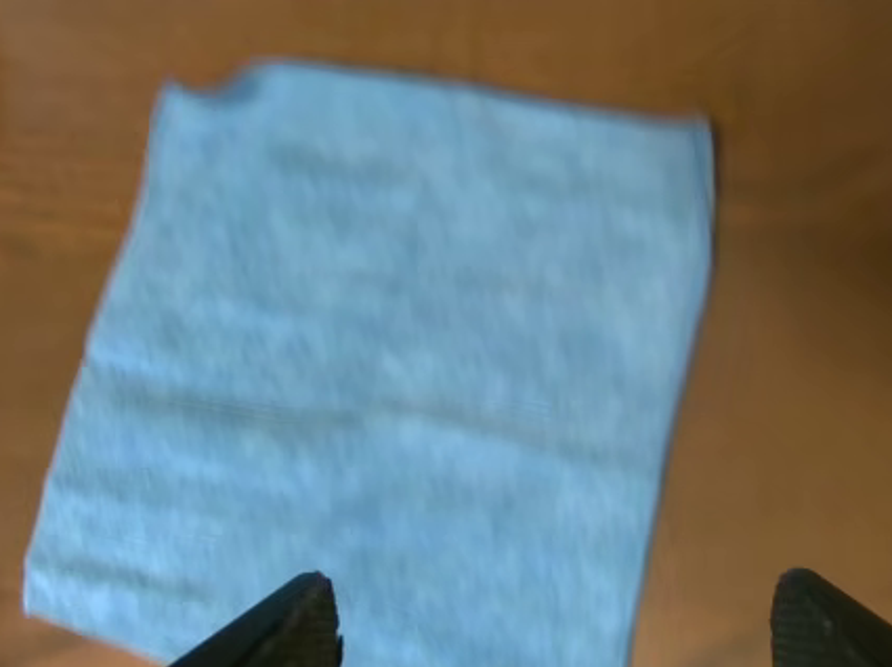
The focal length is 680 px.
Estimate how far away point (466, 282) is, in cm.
33.2
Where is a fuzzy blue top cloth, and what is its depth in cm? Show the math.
Pixel: (372, 405)
Edges: (90, 335), (664, 454)
Apparent size = √((664 − 90)² + (454 − 335)²) = 586 px
Real size ≈ 30.2 cm
Distance = focal length × real size / apparent size = 680 × 30.2 / 586 = 35.0 cm
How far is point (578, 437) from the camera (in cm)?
31.4
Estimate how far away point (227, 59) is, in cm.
36.9
